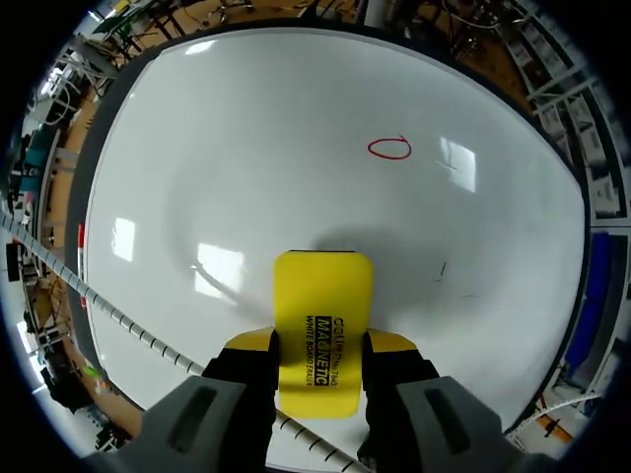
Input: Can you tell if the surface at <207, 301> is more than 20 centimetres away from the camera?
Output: No
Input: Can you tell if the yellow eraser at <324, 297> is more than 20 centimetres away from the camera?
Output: No
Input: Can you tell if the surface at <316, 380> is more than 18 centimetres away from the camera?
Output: No
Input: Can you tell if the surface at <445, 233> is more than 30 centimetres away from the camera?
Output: No
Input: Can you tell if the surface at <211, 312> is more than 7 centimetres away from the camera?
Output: Yes
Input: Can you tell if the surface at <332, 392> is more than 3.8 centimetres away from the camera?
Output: Yes
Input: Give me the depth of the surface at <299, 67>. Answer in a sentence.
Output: It's 15.0 centimetres away.
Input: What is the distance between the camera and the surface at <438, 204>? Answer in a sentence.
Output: It's roughly 15.2 centimetres from the lens.
